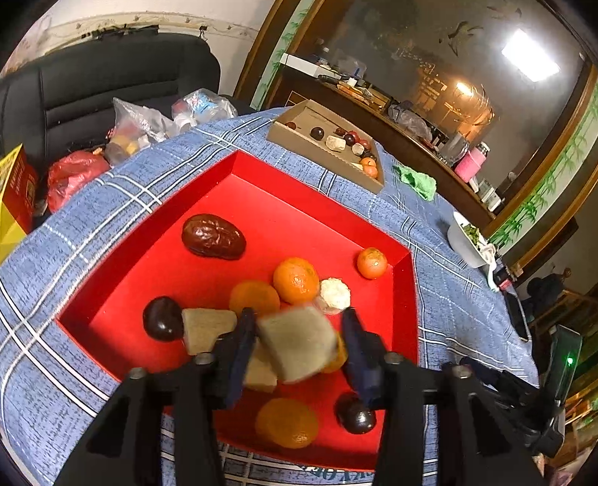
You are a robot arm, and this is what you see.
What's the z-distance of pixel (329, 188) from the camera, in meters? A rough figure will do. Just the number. 0.34
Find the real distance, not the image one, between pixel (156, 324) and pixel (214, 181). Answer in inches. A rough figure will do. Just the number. 6
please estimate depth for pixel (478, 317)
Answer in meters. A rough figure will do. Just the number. 0.31
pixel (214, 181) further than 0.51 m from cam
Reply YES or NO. NO
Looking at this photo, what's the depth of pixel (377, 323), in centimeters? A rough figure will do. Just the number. 21
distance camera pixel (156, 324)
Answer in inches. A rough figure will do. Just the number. 4
